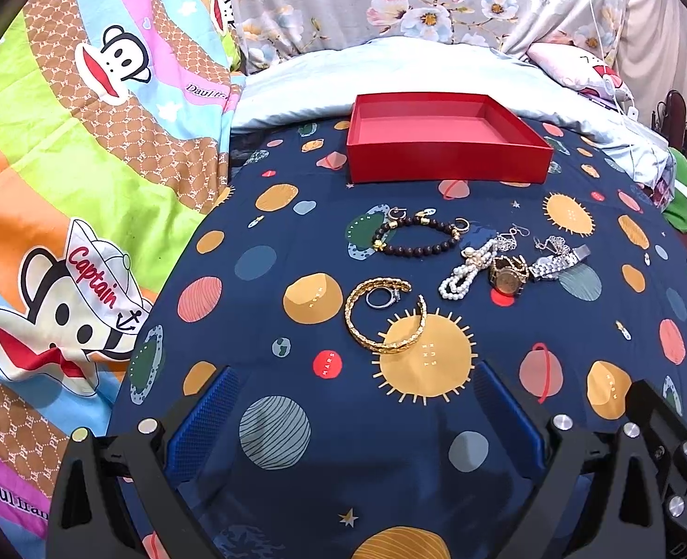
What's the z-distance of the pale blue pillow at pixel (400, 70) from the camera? The camera is 610 millimeters from the pale blue pillow at pixel (400, 70).
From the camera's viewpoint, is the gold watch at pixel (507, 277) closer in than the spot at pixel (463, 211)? Yes.
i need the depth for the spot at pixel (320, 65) It's about 783 millimeters away.
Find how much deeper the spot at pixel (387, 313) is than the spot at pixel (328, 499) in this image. The spot at pixel (387, 313) is farther by 76 millimeters.
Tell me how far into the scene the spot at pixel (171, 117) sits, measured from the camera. I'd estimate 420 millimeters.
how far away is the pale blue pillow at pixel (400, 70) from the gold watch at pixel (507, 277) 703 millimeters or so.
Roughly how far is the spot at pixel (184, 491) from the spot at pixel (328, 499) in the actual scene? approx 98 millimeters
